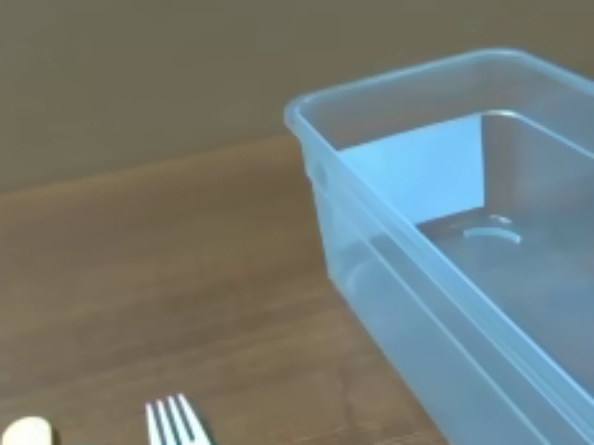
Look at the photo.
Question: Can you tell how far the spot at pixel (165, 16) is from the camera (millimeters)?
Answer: 573 millimeters

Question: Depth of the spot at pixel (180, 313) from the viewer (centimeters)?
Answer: 44.9 centimeters

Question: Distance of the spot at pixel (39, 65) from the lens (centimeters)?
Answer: 57.1 centimeters

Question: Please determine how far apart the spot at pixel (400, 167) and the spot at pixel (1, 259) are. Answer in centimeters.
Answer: 26.4 centimeters

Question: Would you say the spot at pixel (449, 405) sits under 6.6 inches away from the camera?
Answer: no

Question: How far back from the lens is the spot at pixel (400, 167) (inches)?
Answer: 17.8 inches

